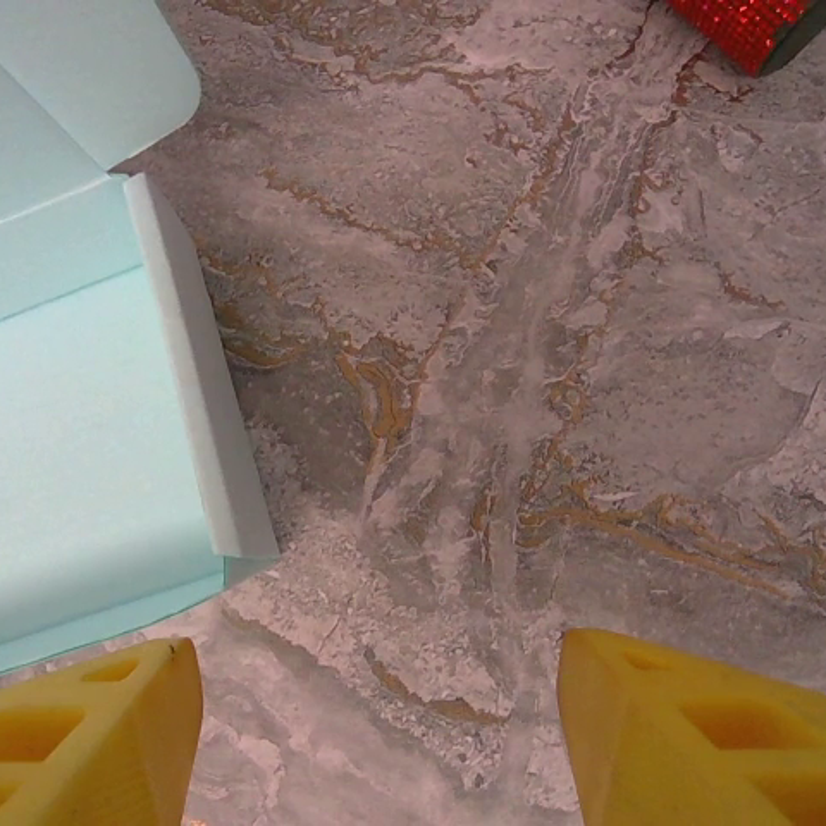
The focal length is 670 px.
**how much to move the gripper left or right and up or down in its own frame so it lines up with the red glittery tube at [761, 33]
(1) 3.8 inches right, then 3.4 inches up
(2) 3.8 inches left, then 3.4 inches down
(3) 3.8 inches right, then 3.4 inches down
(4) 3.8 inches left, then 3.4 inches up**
(1)

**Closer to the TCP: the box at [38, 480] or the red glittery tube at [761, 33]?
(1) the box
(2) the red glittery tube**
(1)

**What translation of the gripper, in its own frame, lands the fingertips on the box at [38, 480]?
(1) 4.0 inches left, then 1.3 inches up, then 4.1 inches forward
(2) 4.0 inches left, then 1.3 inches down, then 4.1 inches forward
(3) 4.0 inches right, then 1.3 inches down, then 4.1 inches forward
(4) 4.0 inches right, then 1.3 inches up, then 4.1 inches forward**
(2)

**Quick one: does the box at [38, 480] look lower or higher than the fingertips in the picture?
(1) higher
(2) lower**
(1)

